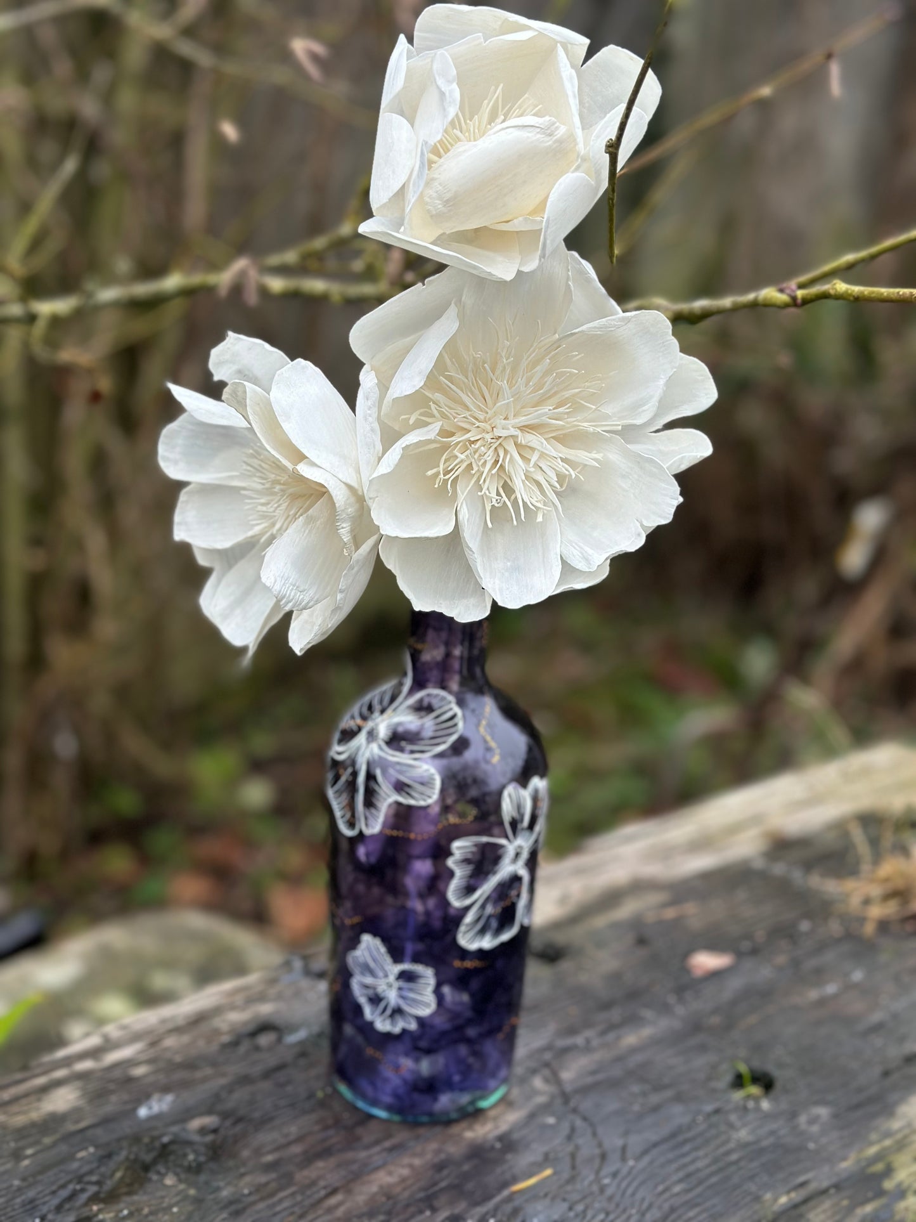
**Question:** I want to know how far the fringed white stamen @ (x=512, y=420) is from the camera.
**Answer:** approximately 68.5 centimetres

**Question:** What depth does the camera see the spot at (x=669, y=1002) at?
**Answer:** approximately 92.3 centimetres

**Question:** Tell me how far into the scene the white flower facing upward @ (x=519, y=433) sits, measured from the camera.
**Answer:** approximately 68.7 centimetres

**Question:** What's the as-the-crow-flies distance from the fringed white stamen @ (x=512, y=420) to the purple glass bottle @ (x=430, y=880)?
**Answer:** approximately 22.5 centimetres

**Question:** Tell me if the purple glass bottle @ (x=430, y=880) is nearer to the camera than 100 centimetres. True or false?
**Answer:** true

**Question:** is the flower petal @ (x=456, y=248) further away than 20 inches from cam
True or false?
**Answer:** true

